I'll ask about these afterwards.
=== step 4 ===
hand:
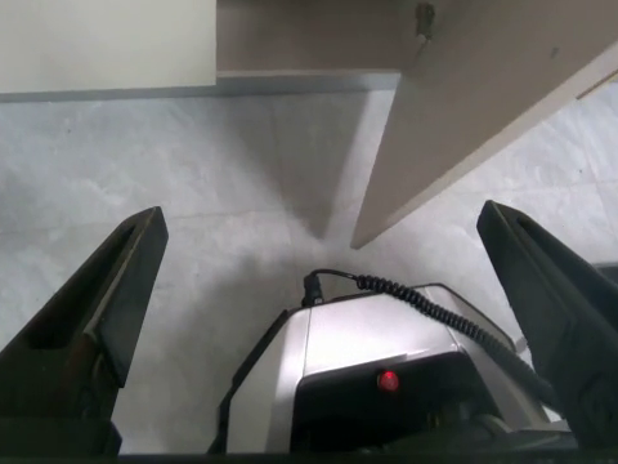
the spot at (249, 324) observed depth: 77.8 cm
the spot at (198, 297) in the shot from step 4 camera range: 76.9 cm
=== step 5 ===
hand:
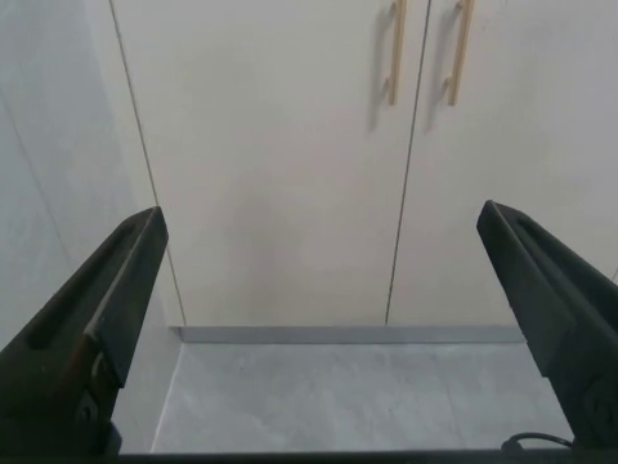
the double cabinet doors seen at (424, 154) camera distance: 63.5 cm
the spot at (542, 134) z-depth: 62.6 cm
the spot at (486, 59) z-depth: 56.5 cm
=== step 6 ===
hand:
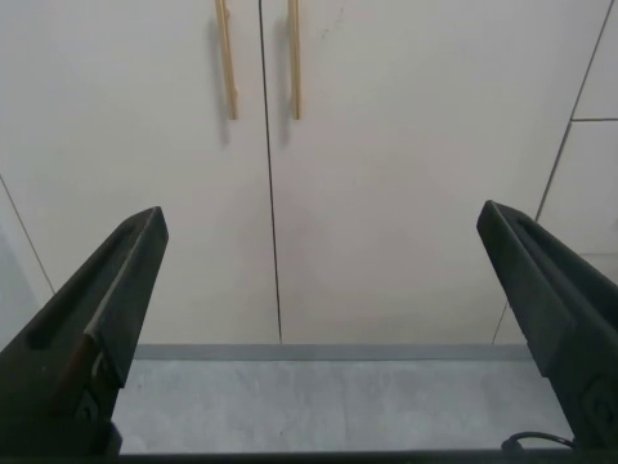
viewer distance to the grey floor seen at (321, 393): 81.9 cm
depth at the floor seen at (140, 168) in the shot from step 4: 80.8 cm
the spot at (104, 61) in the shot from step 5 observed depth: 54.9 cm
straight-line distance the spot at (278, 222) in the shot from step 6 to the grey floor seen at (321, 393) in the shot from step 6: 38.3 cm
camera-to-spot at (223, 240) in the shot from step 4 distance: 80.8 cm
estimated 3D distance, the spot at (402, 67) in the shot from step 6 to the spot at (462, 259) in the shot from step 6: 32.6 cm
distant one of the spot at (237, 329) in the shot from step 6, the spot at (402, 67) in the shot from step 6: the spot at (237, 329) in the shot from step 6
